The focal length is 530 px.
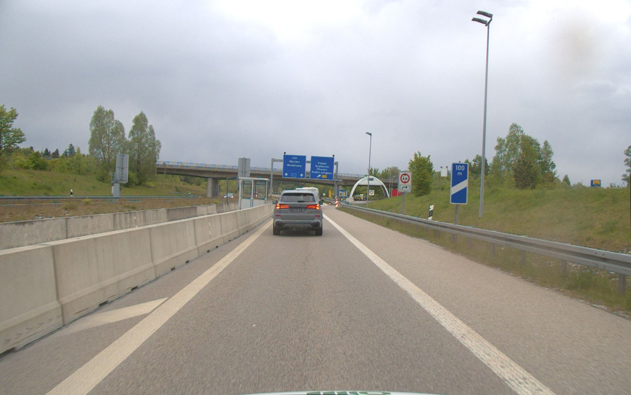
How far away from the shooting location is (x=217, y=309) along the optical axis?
7164 millimetres

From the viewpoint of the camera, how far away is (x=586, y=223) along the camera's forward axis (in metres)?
19.0

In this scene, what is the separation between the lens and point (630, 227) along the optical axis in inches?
648

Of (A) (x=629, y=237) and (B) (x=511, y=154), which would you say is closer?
(A) (x=629, y=237)

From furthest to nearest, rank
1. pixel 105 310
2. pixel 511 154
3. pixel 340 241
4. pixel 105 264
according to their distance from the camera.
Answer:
1. pixel 511 154
2. pixel 340 241
3. pixel 105 264
4. pixel 105 310

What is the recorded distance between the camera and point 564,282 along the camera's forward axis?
385 inches

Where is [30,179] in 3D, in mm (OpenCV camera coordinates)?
(-32771, -1587, 59975)

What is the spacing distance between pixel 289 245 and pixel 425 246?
14.4ft

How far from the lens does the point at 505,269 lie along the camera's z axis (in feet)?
39.1

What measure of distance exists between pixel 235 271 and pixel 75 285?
14.7ft

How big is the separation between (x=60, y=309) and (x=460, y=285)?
6441mm

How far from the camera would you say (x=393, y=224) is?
28611mm

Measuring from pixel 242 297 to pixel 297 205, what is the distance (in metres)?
11.9

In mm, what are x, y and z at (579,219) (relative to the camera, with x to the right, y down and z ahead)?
(9053, 821, 18590)

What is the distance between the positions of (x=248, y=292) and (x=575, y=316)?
4.77 m

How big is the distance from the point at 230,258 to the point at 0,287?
26.7 ft

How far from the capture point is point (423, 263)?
12561 millimetres

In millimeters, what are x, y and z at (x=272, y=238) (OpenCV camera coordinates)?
(-1759, 1531, 19225)

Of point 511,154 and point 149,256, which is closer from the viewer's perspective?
point 149,256

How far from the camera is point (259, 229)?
2374 centimetres

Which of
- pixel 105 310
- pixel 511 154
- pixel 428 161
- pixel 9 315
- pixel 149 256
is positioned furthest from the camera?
pixel 428 161

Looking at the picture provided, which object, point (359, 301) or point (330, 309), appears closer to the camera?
point (330, 309)

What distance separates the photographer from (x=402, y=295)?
8.38 meters
